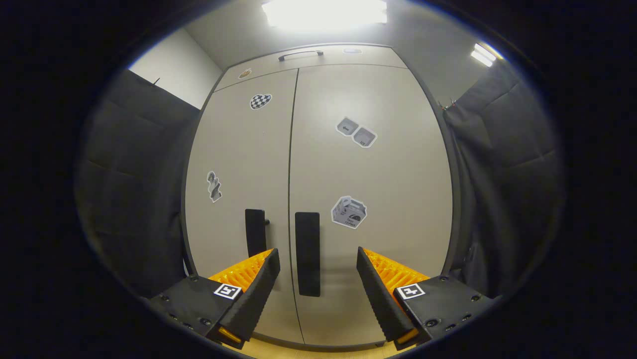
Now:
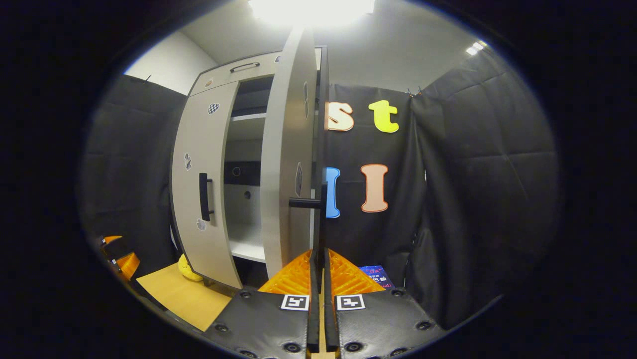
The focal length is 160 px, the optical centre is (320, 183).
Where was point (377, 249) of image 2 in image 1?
hidden
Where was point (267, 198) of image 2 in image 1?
moved
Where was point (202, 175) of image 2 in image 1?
[251, 213]
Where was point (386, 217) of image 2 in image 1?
hidden
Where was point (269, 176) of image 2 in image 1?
moved
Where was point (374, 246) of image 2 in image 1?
hidden
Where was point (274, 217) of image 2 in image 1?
moved
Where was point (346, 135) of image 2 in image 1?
hidden
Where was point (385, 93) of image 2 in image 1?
hidden
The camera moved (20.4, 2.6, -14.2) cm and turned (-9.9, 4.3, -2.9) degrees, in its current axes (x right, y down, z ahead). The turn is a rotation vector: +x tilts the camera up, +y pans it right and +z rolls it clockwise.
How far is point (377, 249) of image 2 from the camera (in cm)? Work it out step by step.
Same point in image 1: hidden, so can't triangulate
Depth ≈ 95.5 cm
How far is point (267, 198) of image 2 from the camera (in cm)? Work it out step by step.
Same point in image 1: it moved, so can't triangulate
Depth ≈ 12.4 cm
